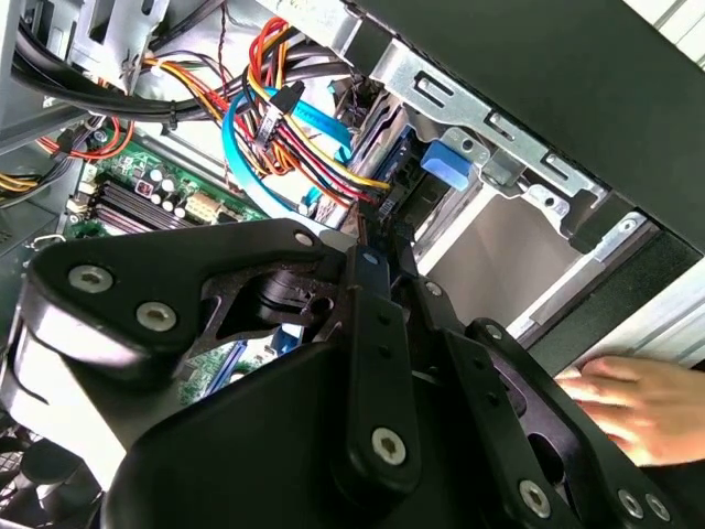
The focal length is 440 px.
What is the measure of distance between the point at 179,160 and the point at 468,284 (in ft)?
0.72

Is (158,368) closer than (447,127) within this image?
Yes

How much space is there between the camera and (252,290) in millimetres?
107

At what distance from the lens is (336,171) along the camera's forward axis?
0.520 feet

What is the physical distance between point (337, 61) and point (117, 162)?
0.603ft

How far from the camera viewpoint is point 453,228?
16.6cm

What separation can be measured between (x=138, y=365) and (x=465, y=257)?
0.25m

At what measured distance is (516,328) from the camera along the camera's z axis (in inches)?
6.75

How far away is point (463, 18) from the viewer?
0.11m

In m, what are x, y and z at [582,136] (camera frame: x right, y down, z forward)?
(0.068, -0.037, 0.127)

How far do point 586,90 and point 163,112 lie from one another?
211 mm

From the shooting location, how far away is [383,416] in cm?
6.8

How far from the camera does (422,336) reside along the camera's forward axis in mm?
108

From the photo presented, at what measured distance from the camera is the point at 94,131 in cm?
29.0

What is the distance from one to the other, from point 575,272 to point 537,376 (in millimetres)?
65

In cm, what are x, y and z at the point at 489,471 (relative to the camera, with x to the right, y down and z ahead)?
(2.2, 3.3, 6.9)

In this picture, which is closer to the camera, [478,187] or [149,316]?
[149,316]

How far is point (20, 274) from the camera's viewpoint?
32.7 cm

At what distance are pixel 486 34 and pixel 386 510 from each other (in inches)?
4.48

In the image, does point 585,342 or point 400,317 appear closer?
point 400,317

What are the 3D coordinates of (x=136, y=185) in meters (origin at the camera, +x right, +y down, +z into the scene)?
(-0.154, -0.055, 0.310)

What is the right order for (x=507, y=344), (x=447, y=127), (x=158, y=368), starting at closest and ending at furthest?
(x=158, y=368) < (x=507, y=344) < (x=447, y=127)

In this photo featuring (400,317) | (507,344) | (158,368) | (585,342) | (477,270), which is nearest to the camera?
(158,368)
